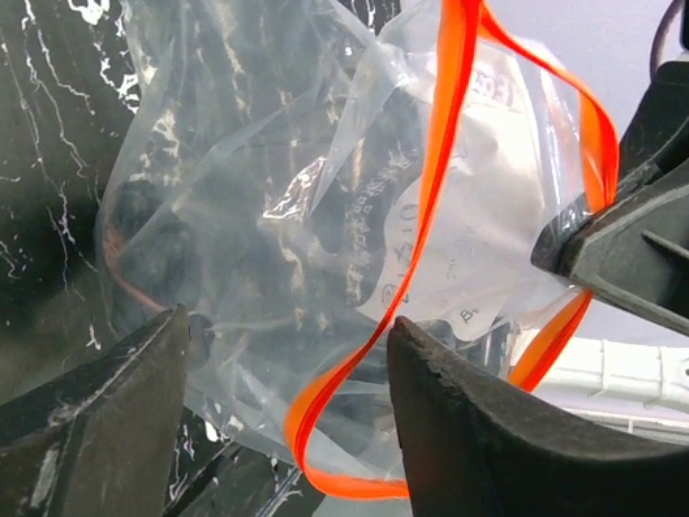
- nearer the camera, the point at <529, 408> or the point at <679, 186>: The point at <529, 408>.
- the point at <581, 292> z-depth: 0.199 m.
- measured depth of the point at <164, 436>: 0.118 m.
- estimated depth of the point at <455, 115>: 0.143 m.
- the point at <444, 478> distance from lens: 0.087 m.
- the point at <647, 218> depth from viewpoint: 0.191 m.
